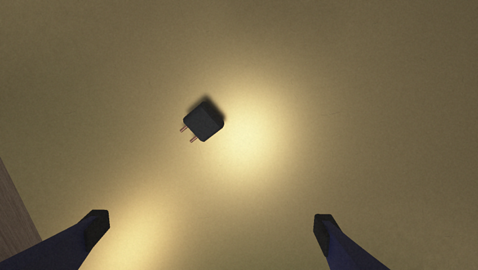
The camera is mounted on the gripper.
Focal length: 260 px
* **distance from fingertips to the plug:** 21.5 cm
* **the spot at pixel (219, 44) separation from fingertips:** 23.1 cm
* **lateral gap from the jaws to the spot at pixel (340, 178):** right: 14.6 cm
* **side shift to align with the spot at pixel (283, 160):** right: 7.1 cm
